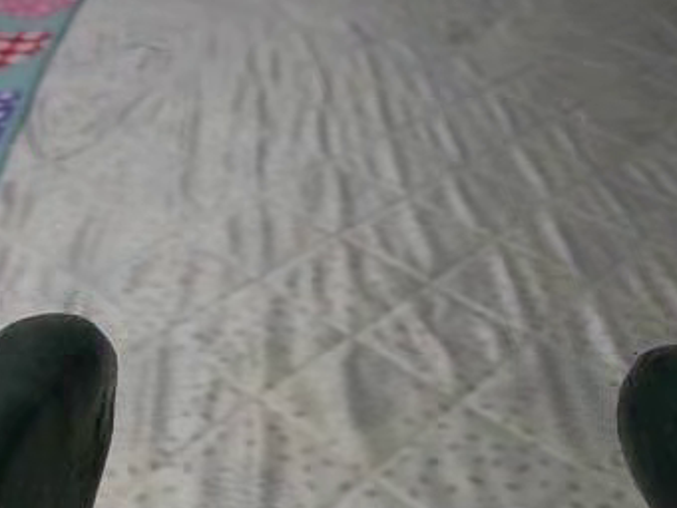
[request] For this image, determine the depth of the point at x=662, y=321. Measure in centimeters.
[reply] 65
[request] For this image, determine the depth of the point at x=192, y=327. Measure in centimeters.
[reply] 61
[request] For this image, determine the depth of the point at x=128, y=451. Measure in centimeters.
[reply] 51
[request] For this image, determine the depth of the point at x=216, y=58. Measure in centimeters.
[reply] 101
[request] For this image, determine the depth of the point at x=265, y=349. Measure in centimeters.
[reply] 59
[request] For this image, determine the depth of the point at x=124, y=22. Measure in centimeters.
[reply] 108
